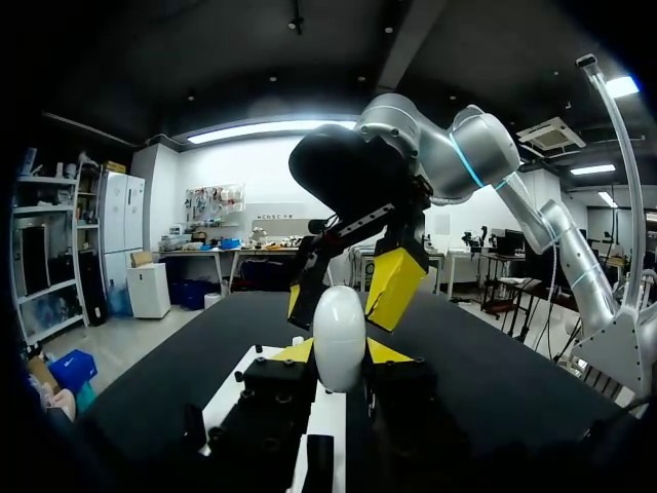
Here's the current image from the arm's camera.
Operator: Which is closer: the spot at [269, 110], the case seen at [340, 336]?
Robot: case seen at [340, 336]
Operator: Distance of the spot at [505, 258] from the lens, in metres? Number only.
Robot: 2.00
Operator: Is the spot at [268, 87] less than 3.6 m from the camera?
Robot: yes
